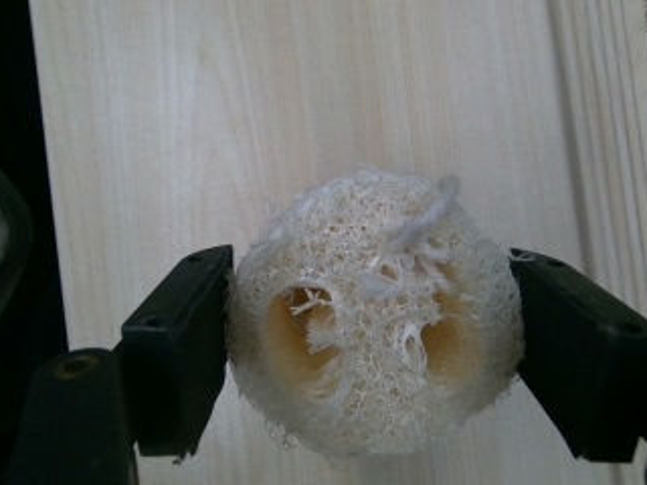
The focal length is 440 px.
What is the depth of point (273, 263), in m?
0.074
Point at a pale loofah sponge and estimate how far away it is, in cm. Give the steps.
Position in the image: (375, 332)
Opposite edges: (249, 399), (485, 239)
Apparent span = sqrt((485 - 249)^2 + (399 - 239)^2) = 285 px
Real span ≈ 5.1 cm
Depth = focal length * real span / apparent span = 440 * 5.1 / 285 = 7.9 cm
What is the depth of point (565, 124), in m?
0.173
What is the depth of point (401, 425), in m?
0.077
